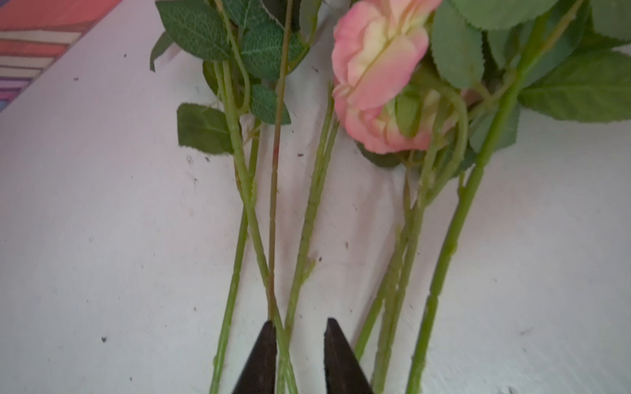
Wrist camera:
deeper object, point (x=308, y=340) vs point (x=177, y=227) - Point (x=177, y=227)
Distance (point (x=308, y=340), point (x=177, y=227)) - 4.5 inches
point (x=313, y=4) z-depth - 5.2 inches
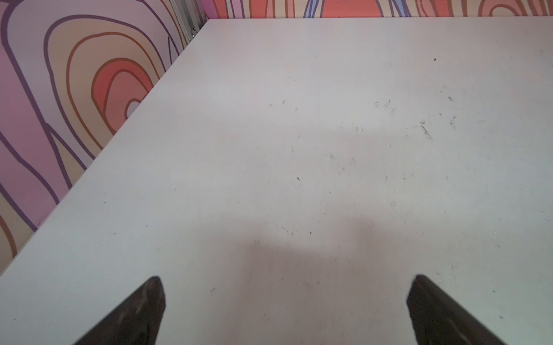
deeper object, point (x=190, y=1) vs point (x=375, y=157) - Point (x=190, y=1)
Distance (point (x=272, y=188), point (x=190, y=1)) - 14.7 inches
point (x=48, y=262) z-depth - 7.9 inches
